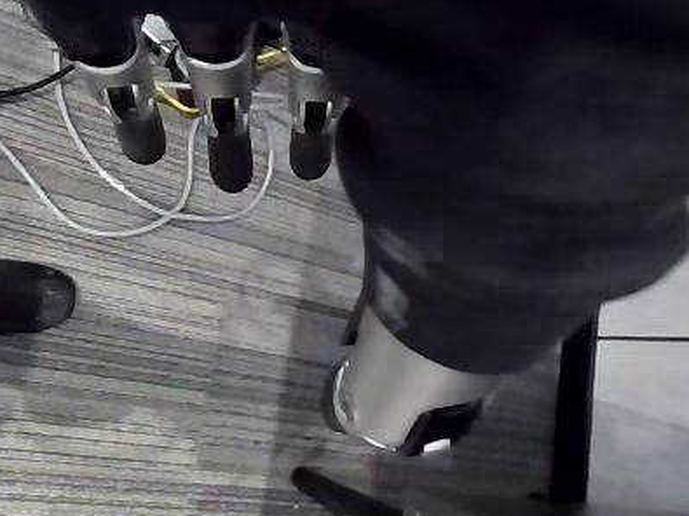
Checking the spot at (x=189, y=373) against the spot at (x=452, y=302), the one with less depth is the spot at (x=452, y=302).
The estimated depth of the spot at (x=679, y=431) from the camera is sixty-nine centimetres.
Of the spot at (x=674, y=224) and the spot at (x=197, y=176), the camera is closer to the spot at (x=674, y=224).
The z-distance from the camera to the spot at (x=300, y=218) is sixty-five centimetres.
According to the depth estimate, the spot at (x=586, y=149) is five centimetres from the camera.
